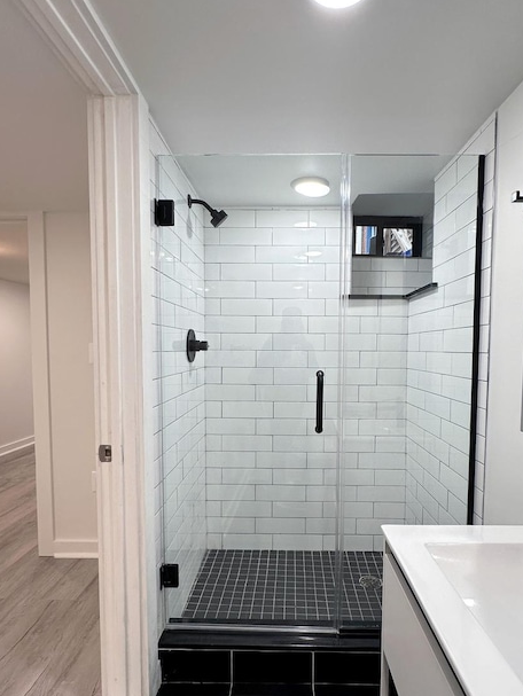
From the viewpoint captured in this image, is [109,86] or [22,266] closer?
[109,86]

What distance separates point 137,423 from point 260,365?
102 centimetres

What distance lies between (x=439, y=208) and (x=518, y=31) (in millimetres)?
916

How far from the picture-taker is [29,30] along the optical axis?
1.29m

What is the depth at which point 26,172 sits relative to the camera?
7.59ft

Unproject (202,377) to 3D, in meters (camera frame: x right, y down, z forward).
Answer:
(-0.33, 0.18, 2.44)

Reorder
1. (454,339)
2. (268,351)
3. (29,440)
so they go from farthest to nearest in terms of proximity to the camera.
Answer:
(29,440)
(268,351)
(454,339)

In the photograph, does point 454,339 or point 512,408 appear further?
point 454,339

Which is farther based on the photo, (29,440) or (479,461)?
(29,440)

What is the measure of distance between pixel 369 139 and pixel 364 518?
194 centimetres

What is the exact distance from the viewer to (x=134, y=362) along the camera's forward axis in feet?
5.18

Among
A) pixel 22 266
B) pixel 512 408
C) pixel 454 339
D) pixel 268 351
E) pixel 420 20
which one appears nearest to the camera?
pixel 420 20

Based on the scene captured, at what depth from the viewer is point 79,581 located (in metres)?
2.54

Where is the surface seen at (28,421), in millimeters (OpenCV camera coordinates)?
(-3435, 1115, 6341)

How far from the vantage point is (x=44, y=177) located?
2374mm

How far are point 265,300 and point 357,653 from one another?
1.75m

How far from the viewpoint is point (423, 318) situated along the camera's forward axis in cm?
218

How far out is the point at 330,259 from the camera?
2.37 metres

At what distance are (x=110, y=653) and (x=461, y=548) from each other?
1.35 metres

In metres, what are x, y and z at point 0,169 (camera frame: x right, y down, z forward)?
(-1.33, -0.91, 2.29)

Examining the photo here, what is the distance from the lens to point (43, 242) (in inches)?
115

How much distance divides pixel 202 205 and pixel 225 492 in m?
1.64

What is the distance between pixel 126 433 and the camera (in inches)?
61.8
